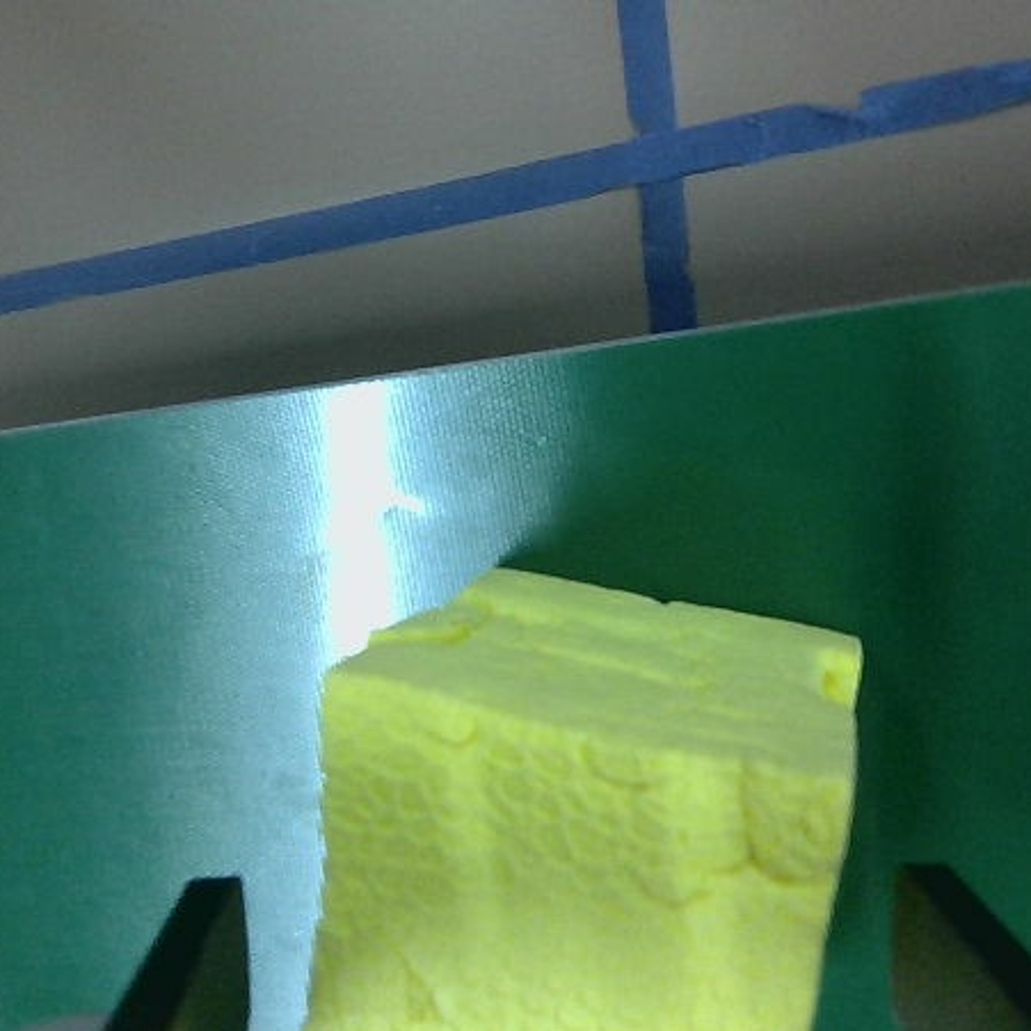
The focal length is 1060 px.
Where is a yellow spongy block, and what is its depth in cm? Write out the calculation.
Position in the image: (593, 785)
Opposite edges: (325, 809), (845, 845)
Size in pixels = √((845 − 325)² + (845 − 809)²) = 521 px
Physical size ≈ 6.5 cm
Distance = focal length × physical size ÷ size in pixels = 1060 × 6.5 ÷ 521 = 13.2 cm
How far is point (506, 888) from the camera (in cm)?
13.2
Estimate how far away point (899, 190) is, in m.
0.214
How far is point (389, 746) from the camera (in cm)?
13.4
